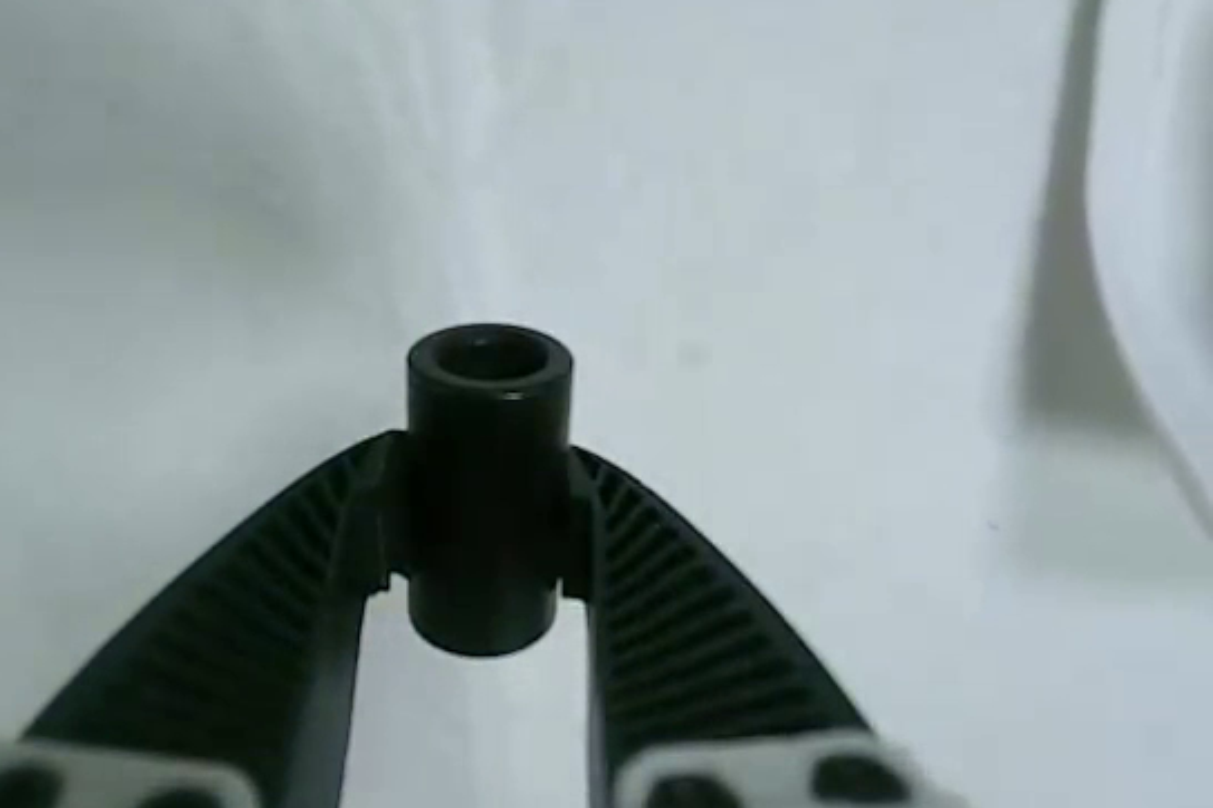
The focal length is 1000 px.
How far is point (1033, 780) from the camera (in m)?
0.212
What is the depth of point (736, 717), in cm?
8.6
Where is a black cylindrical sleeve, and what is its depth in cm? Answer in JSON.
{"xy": [490, 391], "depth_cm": 12.1}
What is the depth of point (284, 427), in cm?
18.6
